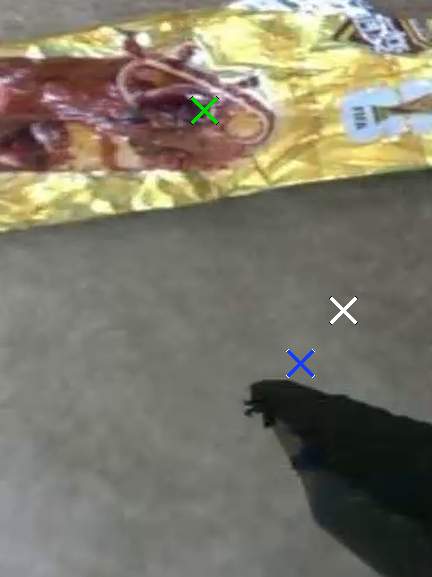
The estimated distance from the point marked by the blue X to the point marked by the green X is 0.10 m.
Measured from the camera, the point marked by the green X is 0.20 m away.
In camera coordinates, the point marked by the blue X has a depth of 0.21 m.
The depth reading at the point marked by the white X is 0.21 m.
